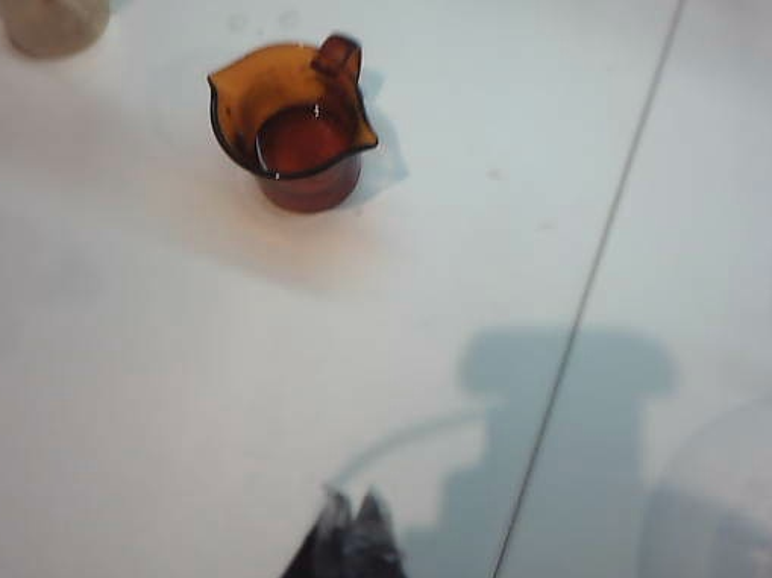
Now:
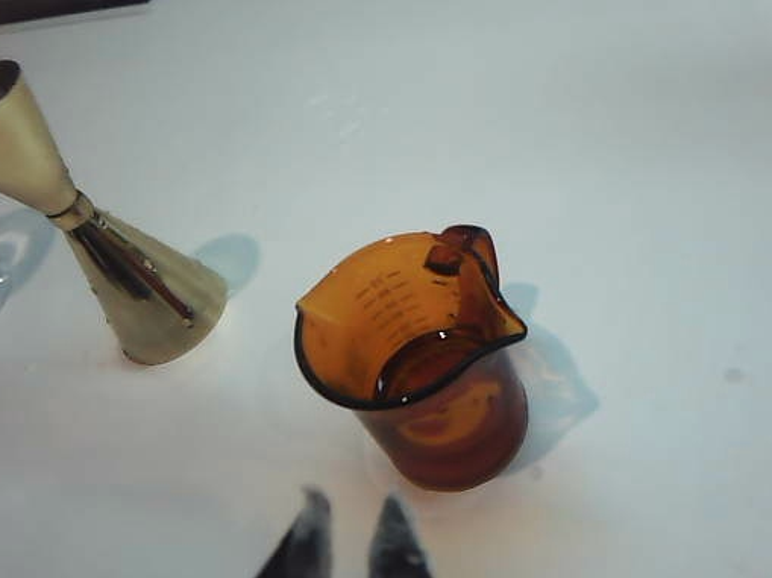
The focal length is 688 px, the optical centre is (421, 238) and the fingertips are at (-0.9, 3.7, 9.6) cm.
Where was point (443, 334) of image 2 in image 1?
[311, 109]
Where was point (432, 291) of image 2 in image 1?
[310, 82]
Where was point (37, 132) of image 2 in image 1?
out of view
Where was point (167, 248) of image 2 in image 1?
out of view
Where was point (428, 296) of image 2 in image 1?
[307, 84]
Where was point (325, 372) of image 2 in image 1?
[229, 134]
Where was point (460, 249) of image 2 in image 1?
[339, 65]
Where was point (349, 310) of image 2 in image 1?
[249, 85]
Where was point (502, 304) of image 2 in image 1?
[362, 112]
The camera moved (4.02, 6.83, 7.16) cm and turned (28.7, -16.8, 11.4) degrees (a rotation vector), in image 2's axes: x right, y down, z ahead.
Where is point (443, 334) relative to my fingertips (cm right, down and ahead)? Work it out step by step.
In image 1: (311, 109)
Lens distortion: small
Corrected for the turn = (311, 109) rotated by (-28.7, 16.8, -11.4) degrees = (529, 467)
Shift in y = 467 - 334 = 133 px
Pixels from centre = 467 - 238 = 229 px
Depth = (focal length * move down - pixels from centre * move ahead) / shift = (688 * 6.83 - 229 * 7.16) / 133 = (4699.04 - 1639.64) / 133 = 3059.4 / 133 = 23.0 cm
Right of the camera = (x - centre x) * depth / focal length = (443 - 421) * 23.0 / 688 = 0.7 cm
Down from the camera = (y - centre y) * depth / focal length = (334 - 238) * 23.0 / 688 = 3.2 cm
Offset = (right, down, depth) - fingertips = (0.7, 3.2, 23.0) - (-0.9, 3.7, 9.6) = (1.6, -0.5, 13.4) cm
Would the fingertips close on that exact spot? no
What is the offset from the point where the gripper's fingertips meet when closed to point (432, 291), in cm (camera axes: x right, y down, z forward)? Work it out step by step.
In image 1: (310, 82)
Lens distortion: small
Corrected for the turn = (310, 82) rotated by (-28.7, 16.8, -11.4) degrees = (523, 439)
Shift in y = 439 - 291 = 148 px
Pixels from centre = 439 - 238 = 201 px
Depth = (focal length * move down - pixels from centre * move ahead) / shift = (688 * 6.83 - 201 * 7.16) / 148 = (4699.04 - 1439.16) / 148 = 3259.88 / 148 = 22.0 cm
Right of the camera = (x - centre x) * depth / focal length = (432 - 421) * 22.0 / 688 = 0.4 cm
Down from the camera = (y - centre y) * depth / focal length = (291 - 238) * 22.0 / 688 = 1.7 cm
Offset = (right, down, depth) - fingertips = (0.4, 1.7, 22.0) - (-0.9, 3.7, 9.6) = (1.3, -2.0, 12.4) cm
Would the fingertips close on that exact spot? no
